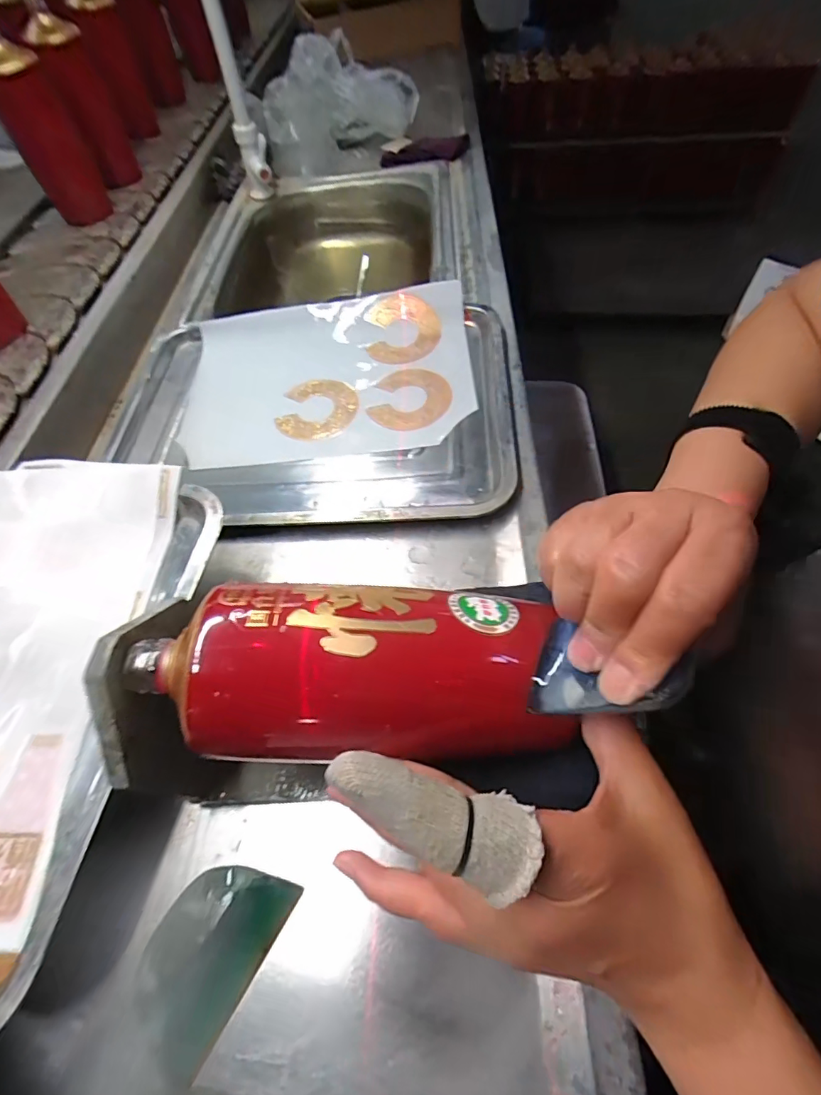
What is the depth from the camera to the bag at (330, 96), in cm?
83.9
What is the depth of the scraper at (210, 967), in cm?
25.5
